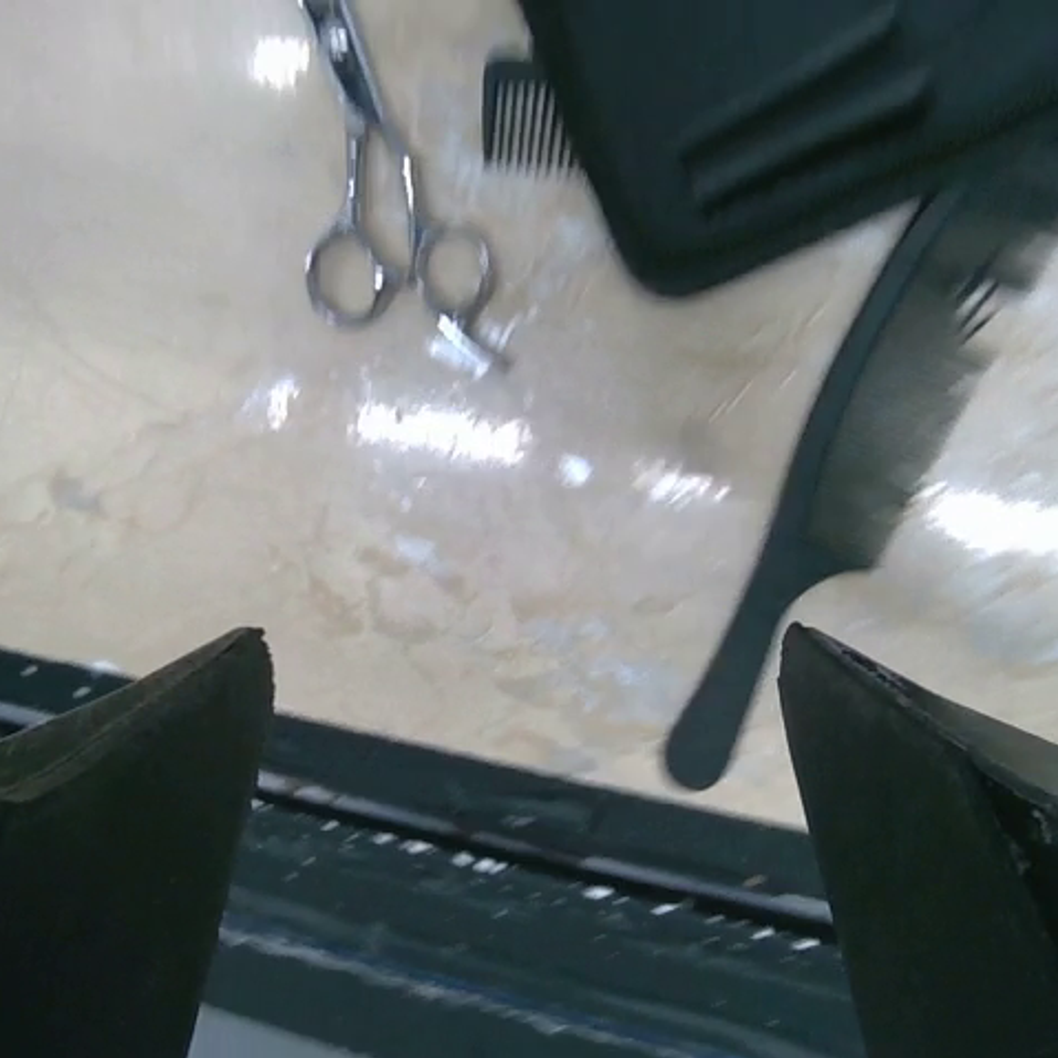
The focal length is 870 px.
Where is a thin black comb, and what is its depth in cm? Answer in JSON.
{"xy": [522, 122], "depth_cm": 23.1}
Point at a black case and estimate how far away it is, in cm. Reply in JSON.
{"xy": [743, 127], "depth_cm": 20.4}
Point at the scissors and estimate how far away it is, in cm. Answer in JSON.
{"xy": [341, 45], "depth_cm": 23.4}
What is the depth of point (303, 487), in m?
0.285
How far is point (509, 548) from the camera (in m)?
0.274
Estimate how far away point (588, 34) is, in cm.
21.3
